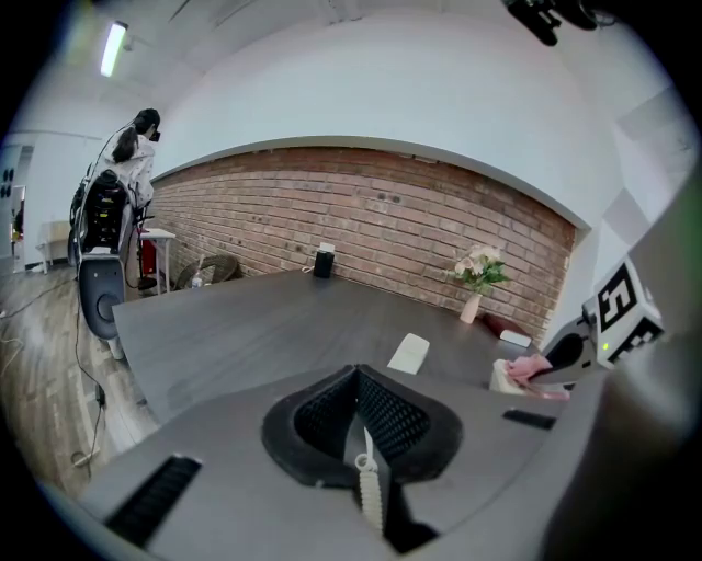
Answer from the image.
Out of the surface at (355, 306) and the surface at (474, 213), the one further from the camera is the surface at (474, 213).
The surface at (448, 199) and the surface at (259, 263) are 1138 mm apart.
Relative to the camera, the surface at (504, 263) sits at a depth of 530 mm.
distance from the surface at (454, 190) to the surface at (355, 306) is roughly 710 mm
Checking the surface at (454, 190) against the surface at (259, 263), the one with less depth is the surface at (454, 190).
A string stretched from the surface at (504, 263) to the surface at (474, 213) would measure 279 mm.
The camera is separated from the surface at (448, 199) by 669 mm.
